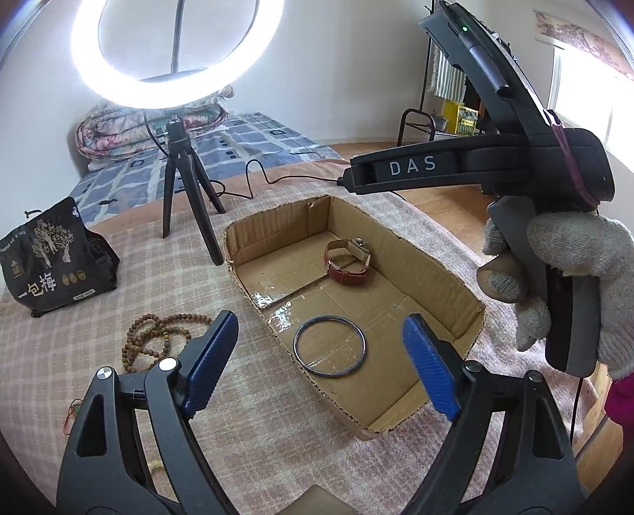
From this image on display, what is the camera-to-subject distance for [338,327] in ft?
0.80

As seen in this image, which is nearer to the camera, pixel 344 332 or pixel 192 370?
pixel 192 370

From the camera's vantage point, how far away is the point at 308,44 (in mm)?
1206

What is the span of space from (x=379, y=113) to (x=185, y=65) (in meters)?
1.54

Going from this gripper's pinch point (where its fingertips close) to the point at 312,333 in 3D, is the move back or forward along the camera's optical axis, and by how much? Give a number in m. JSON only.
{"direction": "forward", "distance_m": 0.108}

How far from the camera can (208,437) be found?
15.0 centimetres

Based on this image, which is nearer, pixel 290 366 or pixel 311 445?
pixel 311 445

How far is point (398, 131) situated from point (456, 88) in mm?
706

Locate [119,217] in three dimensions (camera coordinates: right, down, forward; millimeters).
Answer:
(-425, -68, 392)

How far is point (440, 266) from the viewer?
9.35 inches

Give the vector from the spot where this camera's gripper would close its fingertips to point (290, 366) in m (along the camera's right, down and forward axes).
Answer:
(-0.026, 0.077, 0.083)

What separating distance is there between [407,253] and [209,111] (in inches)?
40.82

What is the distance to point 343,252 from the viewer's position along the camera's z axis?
33.0cm

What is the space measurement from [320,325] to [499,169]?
0.715 ft

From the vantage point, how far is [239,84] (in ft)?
4.01

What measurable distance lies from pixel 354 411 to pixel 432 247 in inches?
10.82

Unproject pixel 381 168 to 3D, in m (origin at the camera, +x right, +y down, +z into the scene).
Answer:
(0.030, -0.038, 0.107)

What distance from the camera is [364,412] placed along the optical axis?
17.5 cm

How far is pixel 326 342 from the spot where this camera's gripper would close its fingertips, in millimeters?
117

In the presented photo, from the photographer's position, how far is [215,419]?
164 millimetres

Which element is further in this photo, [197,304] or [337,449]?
[197,304]

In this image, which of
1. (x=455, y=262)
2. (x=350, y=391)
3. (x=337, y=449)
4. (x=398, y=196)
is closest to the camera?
(x=337, y=449)

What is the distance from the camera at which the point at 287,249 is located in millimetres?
333

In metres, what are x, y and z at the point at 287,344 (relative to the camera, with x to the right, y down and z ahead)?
(-0.030, 0.094, 0.227)

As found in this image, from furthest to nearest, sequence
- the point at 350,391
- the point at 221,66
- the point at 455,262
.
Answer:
the point at 455,262, the point at 221,66, the point at 350,391

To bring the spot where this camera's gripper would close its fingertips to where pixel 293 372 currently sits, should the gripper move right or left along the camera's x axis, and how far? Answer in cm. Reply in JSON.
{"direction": "left", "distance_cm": 2.2}

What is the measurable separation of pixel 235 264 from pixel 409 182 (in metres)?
0.25
